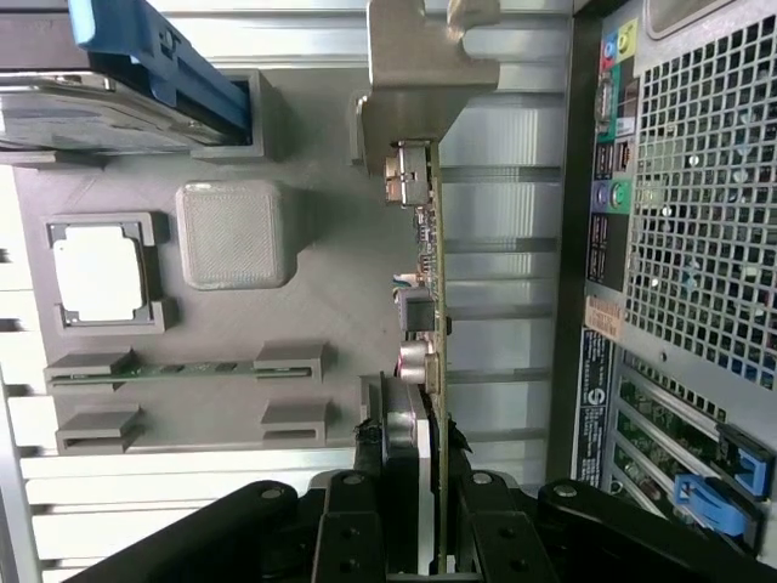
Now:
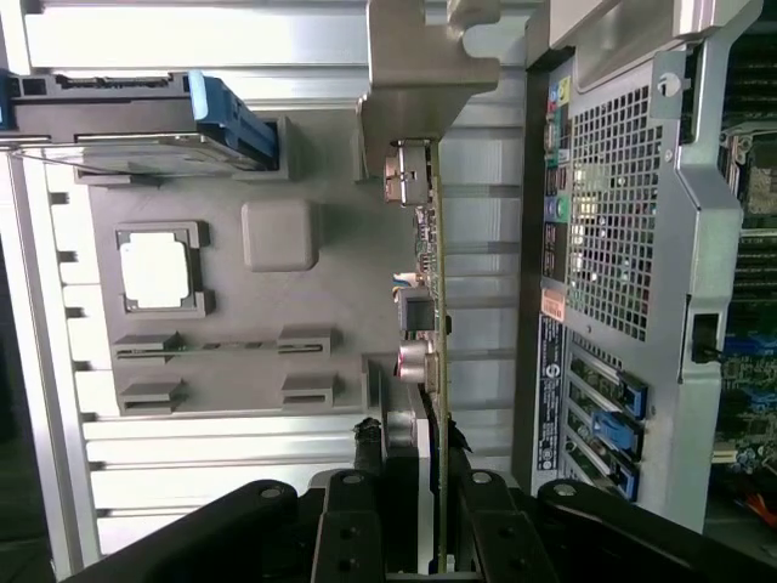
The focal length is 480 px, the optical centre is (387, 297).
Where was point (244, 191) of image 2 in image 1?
[210, 173]
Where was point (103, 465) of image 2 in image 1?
[50, 508]
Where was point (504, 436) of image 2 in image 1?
[534, 471]
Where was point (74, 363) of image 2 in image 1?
[7, 387]
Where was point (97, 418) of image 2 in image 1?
[40, 452]
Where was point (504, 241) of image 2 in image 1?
[538, 237]
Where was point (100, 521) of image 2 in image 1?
[46, 574]
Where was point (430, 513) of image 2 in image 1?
moved
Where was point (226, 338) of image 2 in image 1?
[192, 357]
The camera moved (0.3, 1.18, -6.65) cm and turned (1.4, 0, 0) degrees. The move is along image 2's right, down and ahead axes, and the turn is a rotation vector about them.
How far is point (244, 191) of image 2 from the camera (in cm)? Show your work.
In image 1: (210, 173)
Lens distortion: small
With the camera's turn undone = (210, 173) rotated by (-1.4, 0, 0) degrees = (211, 185)
Parallax in x = 211 - 244 = -33 px
Pixels from centre = 211 - 387 = -176 px
Depth = (focal length · move right - pixels from centre · move ahead) / parallax = (480 · 0.3 - (-176) · (-6.65)) / (-33) = (144 - 1170.4) / (-33) = -1026.4 / (-33) = 31.1 cm
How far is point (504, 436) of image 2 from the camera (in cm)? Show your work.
In image 1: (534, 471)
Lens distortion: small
With the camera's turn undone = (534, 471) rotated by (-1.4, 0, 0) degrees = (535, 484)
Parallax in y = 484 - 436 = 48 px
Pixels from centre = 484 - 297 = 187 px
Depth = (focal length · move down - pixels from centre · move ahead) / parallax = (480 · 1.18 - 187 · (-6.65)) / 48 = (566.4 - (-1243.55)) / 48 = 1809.95 / 48 = 37.7 cm
